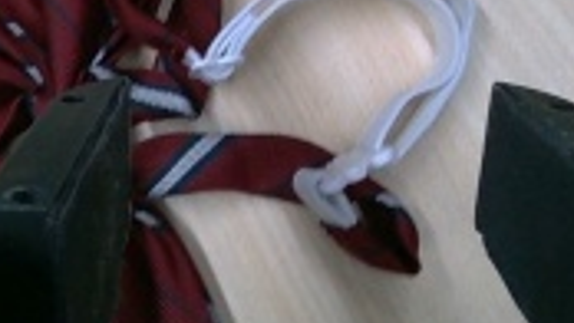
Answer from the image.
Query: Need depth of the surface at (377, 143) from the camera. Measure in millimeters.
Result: 157 millimeters.
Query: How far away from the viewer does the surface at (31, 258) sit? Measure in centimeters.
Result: 6.9 centimeters.
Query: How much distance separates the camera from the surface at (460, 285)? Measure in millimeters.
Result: 169 millimeters.
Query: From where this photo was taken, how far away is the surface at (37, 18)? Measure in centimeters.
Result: 16.1 centimeters.
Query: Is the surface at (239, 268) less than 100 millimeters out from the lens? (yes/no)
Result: No.
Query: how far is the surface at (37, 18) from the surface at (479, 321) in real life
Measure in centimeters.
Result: 12.2 centimeters.
